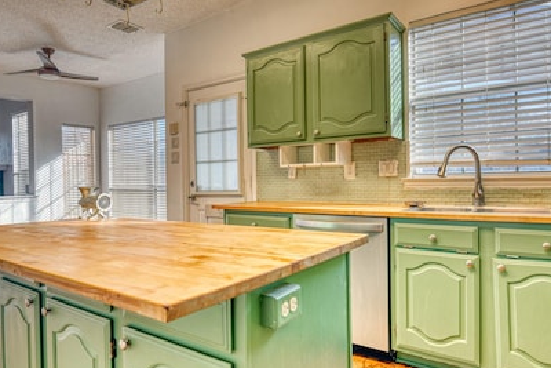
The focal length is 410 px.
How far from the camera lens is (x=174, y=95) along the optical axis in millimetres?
4448

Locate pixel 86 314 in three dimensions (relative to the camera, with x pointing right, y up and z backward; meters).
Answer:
(-0.58, -0.40, -1.17)

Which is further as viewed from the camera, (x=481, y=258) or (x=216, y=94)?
(x=216, y=94)

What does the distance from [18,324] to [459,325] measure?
6.96 feet

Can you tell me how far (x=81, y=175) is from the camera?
6.52 metres

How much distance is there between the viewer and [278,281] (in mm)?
1039

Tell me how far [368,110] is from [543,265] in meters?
1.32

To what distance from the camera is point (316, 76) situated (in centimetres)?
303

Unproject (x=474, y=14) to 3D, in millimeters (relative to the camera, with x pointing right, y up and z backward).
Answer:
(1280, 1107, -2892)

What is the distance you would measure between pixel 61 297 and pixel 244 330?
2.45ft

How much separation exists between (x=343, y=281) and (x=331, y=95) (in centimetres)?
185

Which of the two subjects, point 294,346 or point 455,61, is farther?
point 455,61

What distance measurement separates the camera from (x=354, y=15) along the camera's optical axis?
10.8ft

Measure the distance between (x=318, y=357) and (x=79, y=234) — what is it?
43.4 inches

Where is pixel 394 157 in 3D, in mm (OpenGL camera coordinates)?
(846, 187, -3107)

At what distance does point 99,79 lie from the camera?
6137mm

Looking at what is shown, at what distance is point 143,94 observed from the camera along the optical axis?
614cm

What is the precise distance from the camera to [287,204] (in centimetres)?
312

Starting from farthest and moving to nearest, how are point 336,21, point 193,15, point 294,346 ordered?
point 193,15
point 336,21
point 294,346

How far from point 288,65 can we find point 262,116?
44 cm

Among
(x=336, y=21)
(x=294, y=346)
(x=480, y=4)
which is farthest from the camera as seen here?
(x=336, y=21)

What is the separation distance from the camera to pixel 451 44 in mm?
2974

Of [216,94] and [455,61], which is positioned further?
[216,94]
